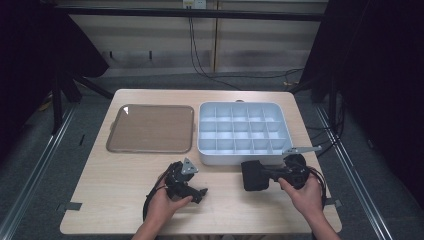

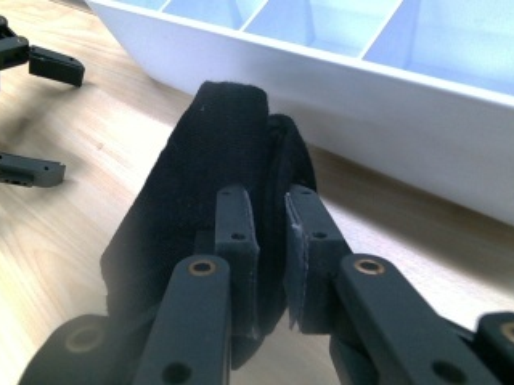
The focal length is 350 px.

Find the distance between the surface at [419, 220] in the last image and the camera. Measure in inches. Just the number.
6.5
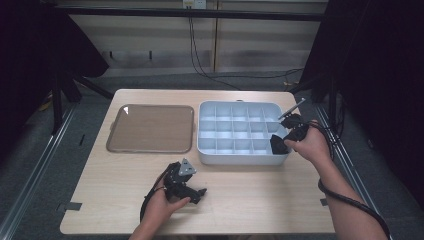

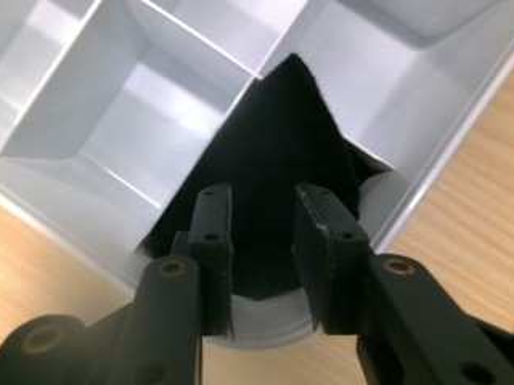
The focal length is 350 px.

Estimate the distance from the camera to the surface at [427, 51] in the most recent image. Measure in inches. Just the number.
6.9
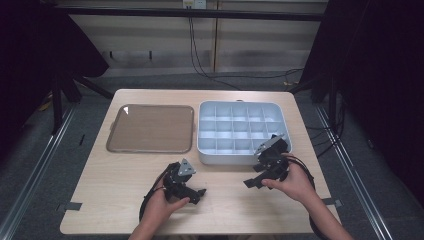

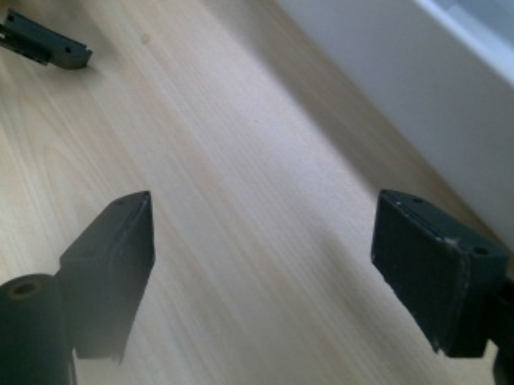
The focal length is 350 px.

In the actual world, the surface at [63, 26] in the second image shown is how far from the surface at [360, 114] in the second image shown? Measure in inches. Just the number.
12.9
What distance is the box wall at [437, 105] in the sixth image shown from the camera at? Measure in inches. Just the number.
4.4
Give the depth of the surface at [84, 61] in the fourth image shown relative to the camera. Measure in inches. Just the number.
5.2
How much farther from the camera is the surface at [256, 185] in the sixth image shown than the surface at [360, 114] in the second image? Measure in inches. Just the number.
1.1
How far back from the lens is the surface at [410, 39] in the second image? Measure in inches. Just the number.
7.2
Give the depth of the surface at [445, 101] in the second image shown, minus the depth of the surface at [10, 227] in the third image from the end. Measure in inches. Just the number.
-2.7
